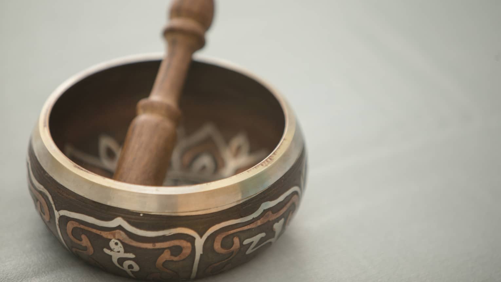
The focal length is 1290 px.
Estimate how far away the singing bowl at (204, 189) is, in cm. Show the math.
Edge pixels: (26, 168), (306, 168)
True span ≈ 11.8 cm
Apparent span = 306 − 26 = 280 px
Depth = focal length × true span ÷ apparent span = 1290 × 11.8 ÷ 280 = 54.4 cm
